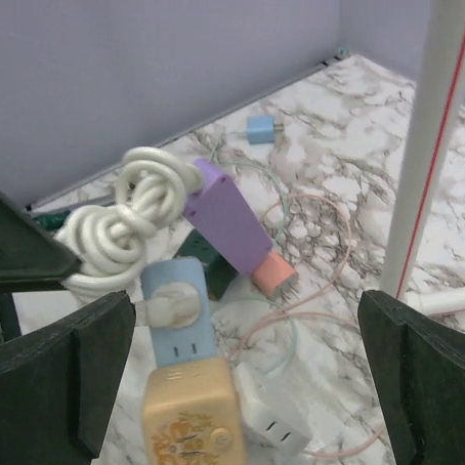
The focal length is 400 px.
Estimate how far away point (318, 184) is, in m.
0.573
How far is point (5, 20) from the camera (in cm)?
51.3
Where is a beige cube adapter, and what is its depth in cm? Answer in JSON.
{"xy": [192, 414], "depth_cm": 20.8}
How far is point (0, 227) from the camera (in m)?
0.209
